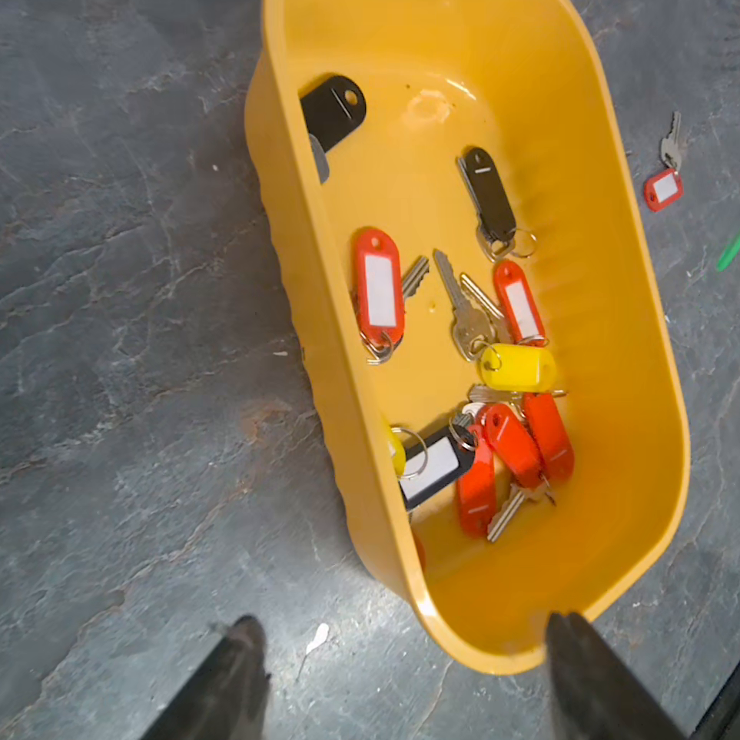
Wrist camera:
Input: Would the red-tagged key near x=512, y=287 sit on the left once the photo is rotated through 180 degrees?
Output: yes
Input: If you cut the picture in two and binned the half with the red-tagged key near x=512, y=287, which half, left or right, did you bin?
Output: right
